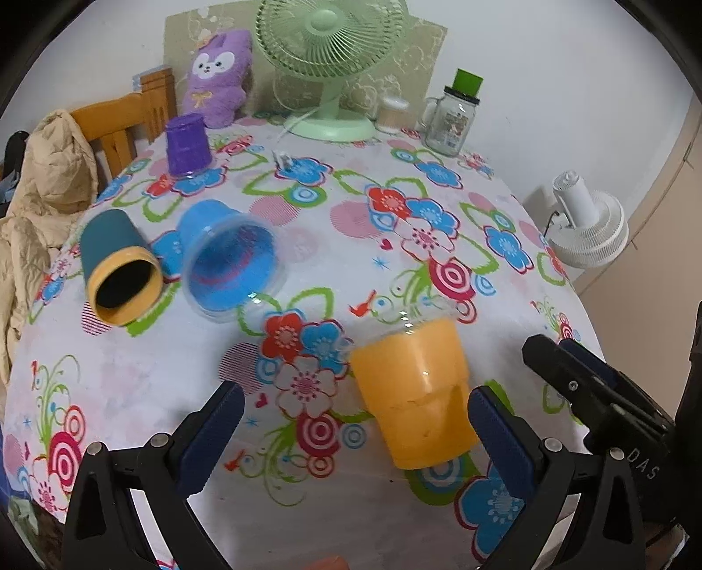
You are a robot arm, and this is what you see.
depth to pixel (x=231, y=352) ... 0.170 metres.
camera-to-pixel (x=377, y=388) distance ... 0.129 metres.
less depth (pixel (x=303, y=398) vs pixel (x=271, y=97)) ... Pixel (x=303, y=398).
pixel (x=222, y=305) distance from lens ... 0.183 metres.
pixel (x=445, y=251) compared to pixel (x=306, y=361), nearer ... Pixel (x=306, y=361).
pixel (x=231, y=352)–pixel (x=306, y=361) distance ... 0.053 metres.
